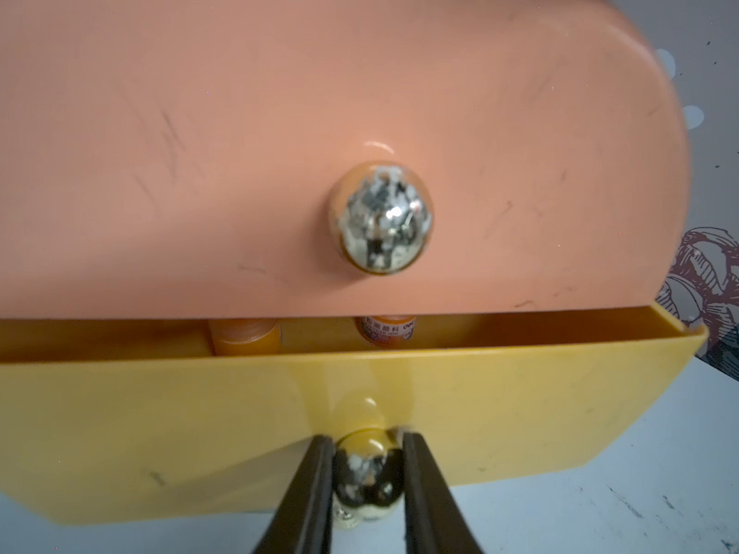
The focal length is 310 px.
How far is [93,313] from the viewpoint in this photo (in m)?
0.074

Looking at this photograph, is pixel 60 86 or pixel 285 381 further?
pixel 285 381

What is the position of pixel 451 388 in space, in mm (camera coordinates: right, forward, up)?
(24, 91, -30)

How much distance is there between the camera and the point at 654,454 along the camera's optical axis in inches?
10.07

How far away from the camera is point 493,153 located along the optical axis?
2.70 inches

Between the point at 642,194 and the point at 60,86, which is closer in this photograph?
the point at 60,86

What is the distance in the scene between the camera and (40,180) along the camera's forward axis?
59 millimetres

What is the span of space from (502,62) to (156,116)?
6.7 cm

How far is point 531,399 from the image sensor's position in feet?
0.332

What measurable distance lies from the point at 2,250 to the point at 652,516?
0.358 metres

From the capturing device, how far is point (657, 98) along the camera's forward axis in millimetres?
68

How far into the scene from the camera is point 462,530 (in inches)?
2.42

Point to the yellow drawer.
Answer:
[126,407]

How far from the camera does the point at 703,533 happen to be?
217 mm

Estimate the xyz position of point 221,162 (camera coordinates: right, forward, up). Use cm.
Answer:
(-2.9, 6.1, 2.1)

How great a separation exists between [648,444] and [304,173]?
35.1cm

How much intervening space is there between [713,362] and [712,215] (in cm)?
17.8

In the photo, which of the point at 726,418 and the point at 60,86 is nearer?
the point at 60,86
